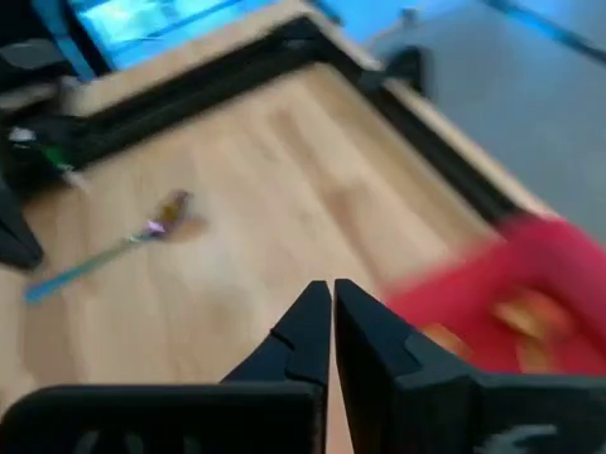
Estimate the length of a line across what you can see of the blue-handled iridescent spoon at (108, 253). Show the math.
Actual span: about 16.3 cm
Edges: (31, 303), (187, 203)
Span in pixels = sqrt((187 - 31)^2 + (303 - 203)^2) = 185 px
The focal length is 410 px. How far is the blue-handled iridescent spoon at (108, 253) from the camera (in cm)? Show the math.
Distance = focal length * actual span / span in pixels = 410 * 16.3 / 185 = 36.1 cm
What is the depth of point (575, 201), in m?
1.244
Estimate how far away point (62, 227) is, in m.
0.409
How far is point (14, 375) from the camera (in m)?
0.321
